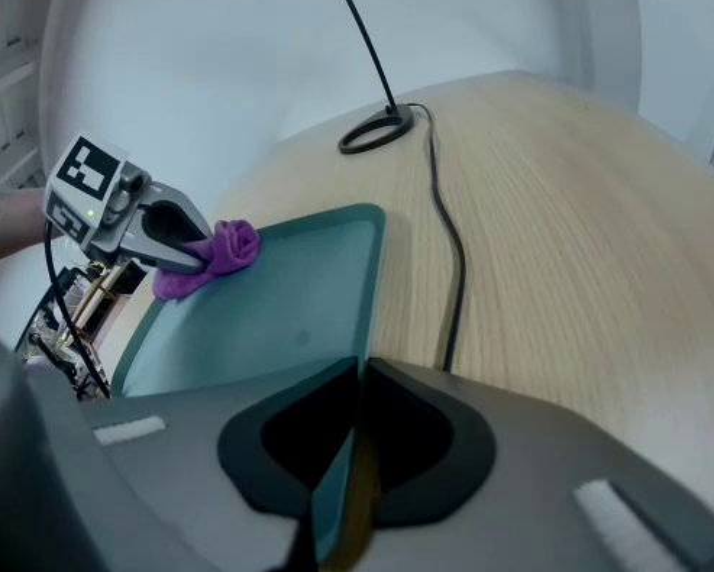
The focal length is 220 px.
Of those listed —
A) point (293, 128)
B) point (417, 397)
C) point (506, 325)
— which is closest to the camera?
point (417, 397)

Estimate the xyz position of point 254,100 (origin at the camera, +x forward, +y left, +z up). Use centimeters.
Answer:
(66.2, 43.7, 74.1)

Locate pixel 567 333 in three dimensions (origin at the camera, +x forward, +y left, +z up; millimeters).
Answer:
(79, -98, -26)

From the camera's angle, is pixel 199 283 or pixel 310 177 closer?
pixel 199 283

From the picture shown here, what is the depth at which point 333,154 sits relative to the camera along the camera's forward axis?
36.8 centimetres

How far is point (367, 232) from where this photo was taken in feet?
0.59

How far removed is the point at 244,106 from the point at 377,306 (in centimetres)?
106.0

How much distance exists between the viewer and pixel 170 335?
20.8 cm

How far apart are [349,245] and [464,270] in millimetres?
95

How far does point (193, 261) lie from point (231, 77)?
37.21 inches

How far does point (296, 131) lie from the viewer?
75.0 cm

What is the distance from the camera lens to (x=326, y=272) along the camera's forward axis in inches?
6.75

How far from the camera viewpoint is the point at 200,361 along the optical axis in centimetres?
16.9

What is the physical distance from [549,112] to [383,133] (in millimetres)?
281

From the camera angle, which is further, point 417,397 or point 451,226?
point 451,226

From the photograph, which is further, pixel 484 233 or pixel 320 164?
pixel 320 164

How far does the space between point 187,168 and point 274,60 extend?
2.828ft

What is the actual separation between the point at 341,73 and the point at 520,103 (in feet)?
2.07

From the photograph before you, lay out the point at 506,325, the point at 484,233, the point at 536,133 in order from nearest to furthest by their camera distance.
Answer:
the point at 506,325
the point at 484,233
the point at 536,133

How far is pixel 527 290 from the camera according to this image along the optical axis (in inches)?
3.92

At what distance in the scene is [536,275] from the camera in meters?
0.10

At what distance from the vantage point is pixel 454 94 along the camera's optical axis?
1.189ft

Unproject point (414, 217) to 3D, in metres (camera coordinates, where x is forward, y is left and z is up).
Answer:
(0.171, -0.048, 0.056)
